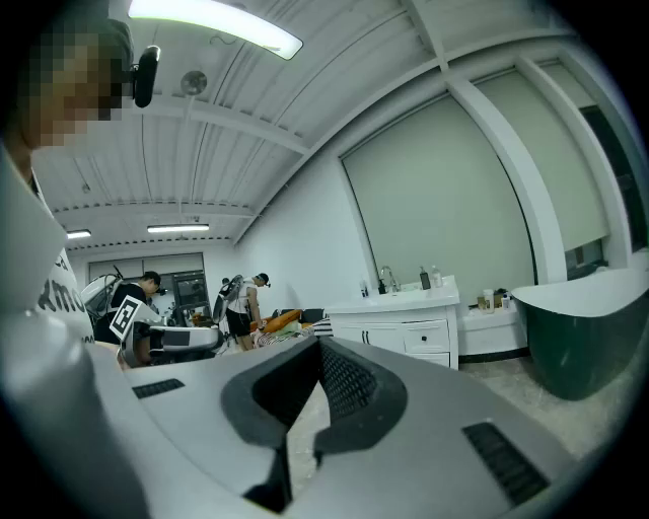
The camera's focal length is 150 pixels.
As for the point at (315, 169) and the point at (277, 182), the farther away is the point at (277, 182).
The distance between the lens and the point at (315, 168) is 196 centimeters.
From the lens, the point at (226, 184) is about 215 centimeters away.
Straight-line distance, the point at (331, 168) to the point at (315, 169): 28 centimeters.
Comparing how far the point at (287, 166) and the point at (408, 346) are from the camera, the farther is the point at (287, 166).
In the real scene, the point at (277, 182) and the point at (315, 168) are separated by 76 centimeters, point to point.
Along the camera's viewing axis, the point at (331, 168) is 179 centimeters out.
Measured point to point, the point at (408, 346) and the point at (287, 166) are 262 centimeters apart.
